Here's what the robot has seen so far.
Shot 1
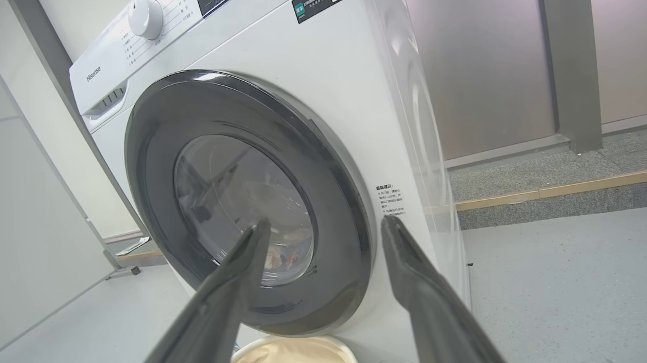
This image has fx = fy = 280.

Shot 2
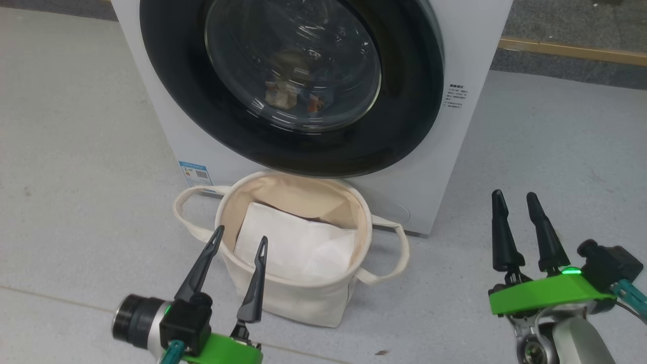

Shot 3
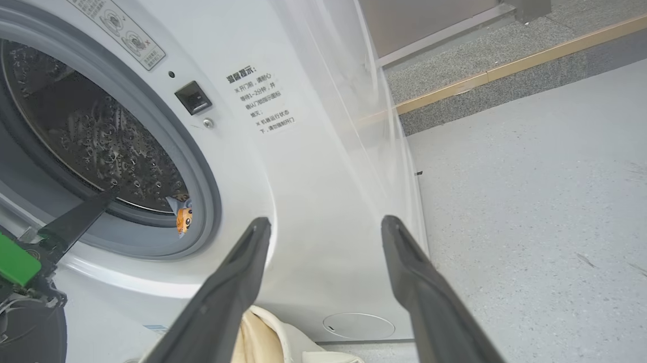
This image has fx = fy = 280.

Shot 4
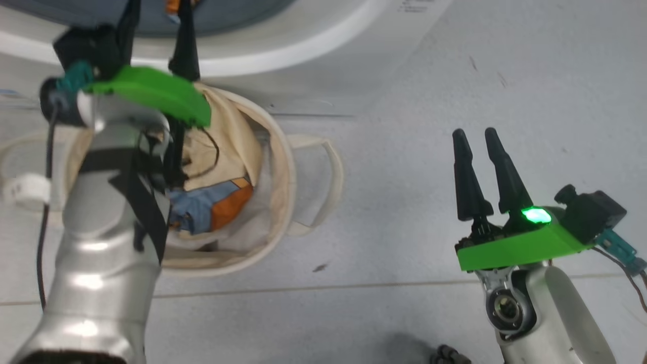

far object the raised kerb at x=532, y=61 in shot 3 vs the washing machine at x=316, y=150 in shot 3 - the raised kerb
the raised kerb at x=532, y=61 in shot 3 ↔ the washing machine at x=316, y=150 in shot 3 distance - 31.5 inches
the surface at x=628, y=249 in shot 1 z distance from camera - 26.6 inches
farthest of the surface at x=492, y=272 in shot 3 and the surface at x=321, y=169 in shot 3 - the surface at x=492, y=272 in shot 3
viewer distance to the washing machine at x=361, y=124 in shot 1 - 13.4 inches
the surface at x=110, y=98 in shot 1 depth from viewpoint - 19.7 inches
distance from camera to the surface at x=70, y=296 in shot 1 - 52.8 inches
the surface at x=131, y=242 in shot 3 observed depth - 15.6 inches
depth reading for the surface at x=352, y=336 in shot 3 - 17.4 inches
